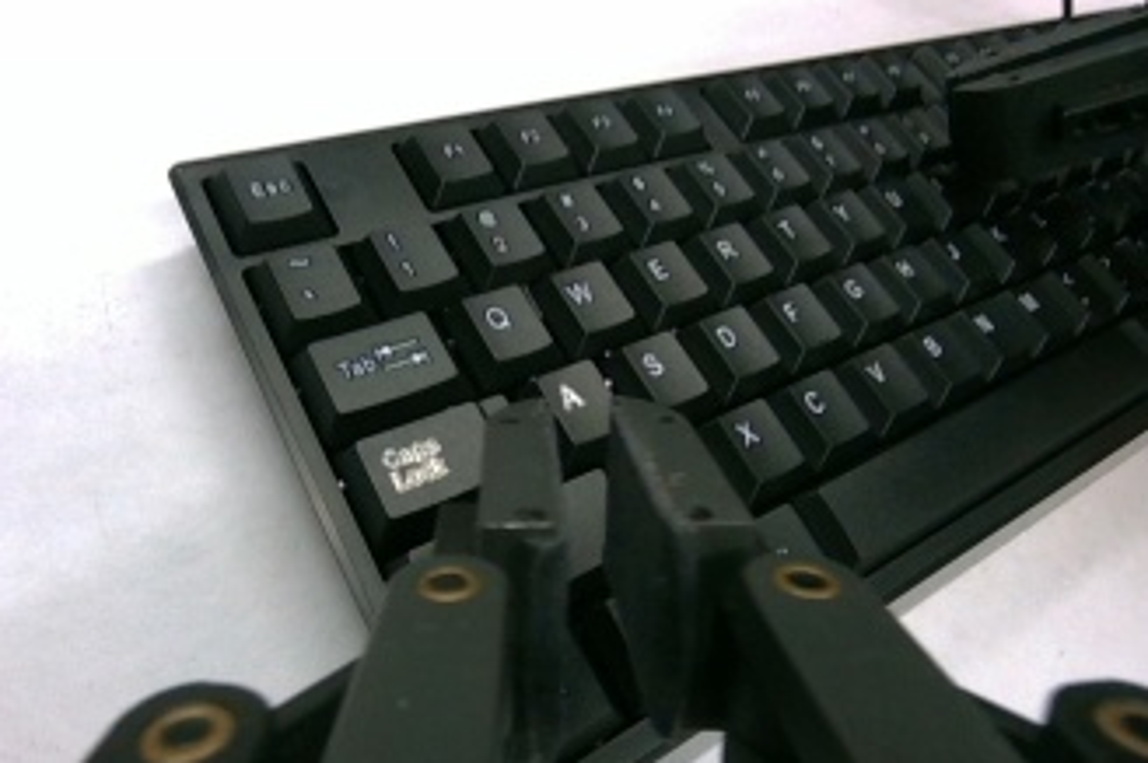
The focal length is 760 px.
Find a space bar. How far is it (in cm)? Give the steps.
Pixel: (876, 509)
Endpoints: (959, 412), (1003, 483)
Apparent size = √((1003 − 959)² + (483 − 412)²) = 84 px
True size ≈ 1.6 cm
Distance from the camera = focal length × true size ÷ apparent size = 760 × 1.6 ÷ 84 = 14.5 cm
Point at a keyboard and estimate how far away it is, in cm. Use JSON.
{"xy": [715, 243], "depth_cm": 16.1}
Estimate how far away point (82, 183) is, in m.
0.156
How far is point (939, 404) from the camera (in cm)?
15.9
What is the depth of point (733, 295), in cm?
15.8
